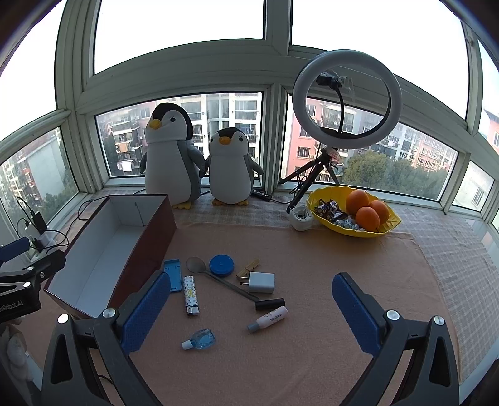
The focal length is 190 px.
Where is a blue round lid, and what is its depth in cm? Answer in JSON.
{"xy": [220, 264], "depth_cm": 37.8}
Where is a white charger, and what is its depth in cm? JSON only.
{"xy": [260, 282], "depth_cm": 33.6}
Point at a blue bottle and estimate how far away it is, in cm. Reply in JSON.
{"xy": [203, 339], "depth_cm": 25.7}
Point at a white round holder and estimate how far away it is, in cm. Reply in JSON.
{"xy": [324, 61], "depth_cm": 24.8}
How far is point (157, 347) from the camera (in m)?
0.240
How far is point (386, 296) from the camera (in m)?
0.316
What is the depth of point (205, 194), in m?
0.612
